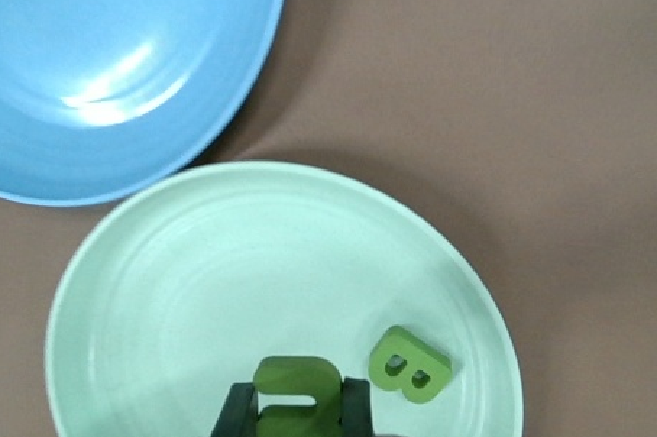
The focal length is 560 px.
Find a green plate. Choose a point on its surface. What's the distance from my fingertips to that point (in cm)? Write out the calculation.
Where the fingertips would meet: pixel (299, 410), depth ≈ 16.4 cm
Green plate: pixel (235, 265), depth ≈ 24.0 cm
Forward = object depth − fingertip depth = 24.0 − 16.4 = 7.6 cm
Right of the fingertips ≈ -3.2 cm
Down from the fingertips ≈ -3.4 cm
Straight-line distance = √(forward² + right² + down²) = √(7.6² + (-3.2)² + (-3.4)²) = 8.9 cm
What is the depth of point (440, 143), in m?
0.222
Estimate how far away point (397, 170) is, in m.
0.227
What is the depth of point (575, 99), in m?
0.210
